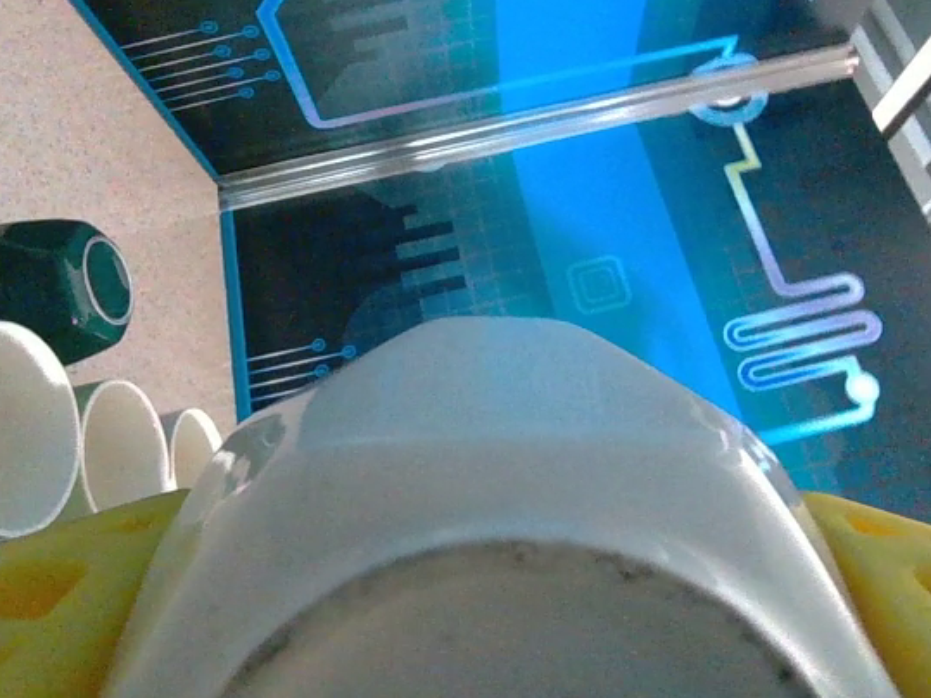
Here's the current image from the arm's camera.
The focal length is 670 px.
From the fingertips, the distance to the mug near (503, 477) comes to 3.4 centimeters.
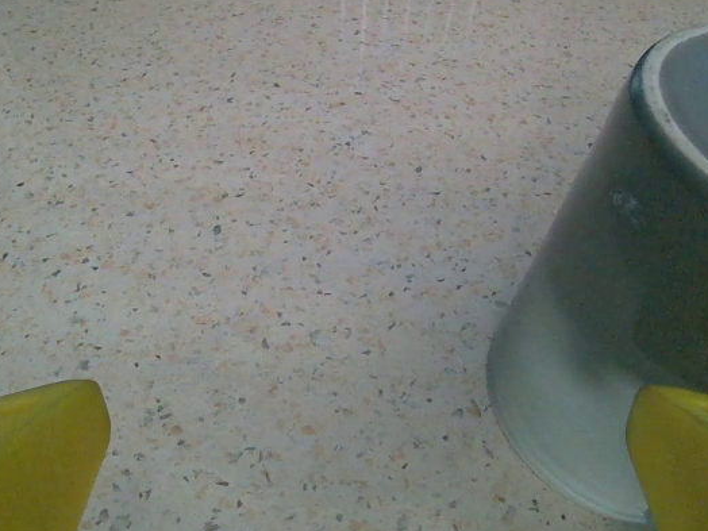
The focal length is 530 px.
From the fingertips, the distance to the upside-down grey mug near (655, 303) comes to 5.7 centimeters.
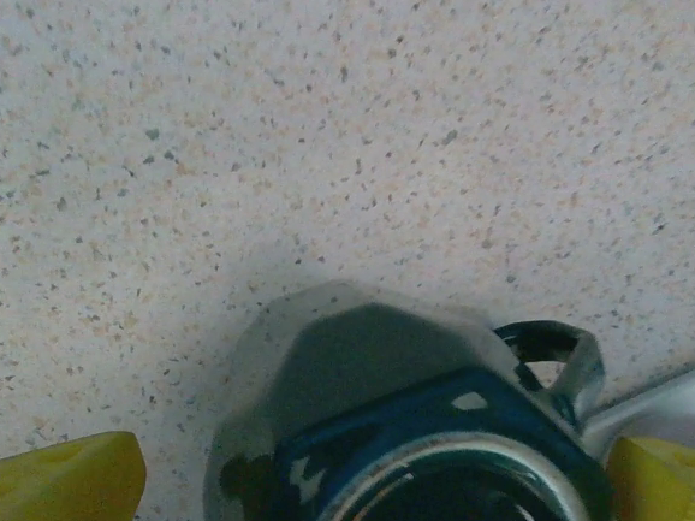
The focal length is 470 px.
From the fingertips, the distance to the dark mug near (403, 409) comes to 3.1 centimeters.
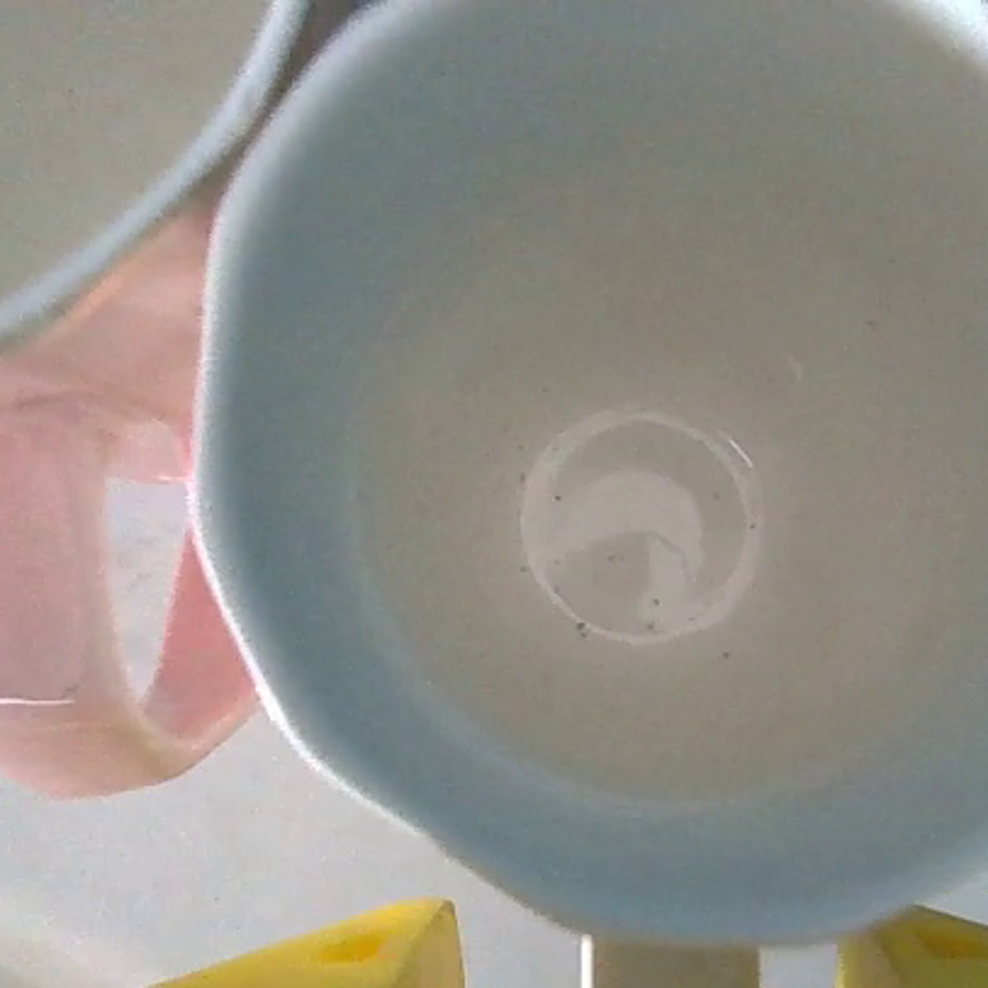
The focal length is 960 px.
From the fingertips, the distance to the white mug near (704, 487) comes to 10.7 centimeters.
